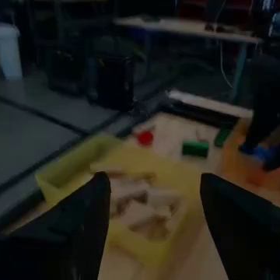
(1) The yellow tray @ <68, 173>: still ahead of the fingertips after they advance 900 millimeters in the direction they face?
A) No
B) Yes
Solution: A
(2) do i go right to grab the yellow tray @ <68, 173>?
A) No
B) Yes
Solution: A
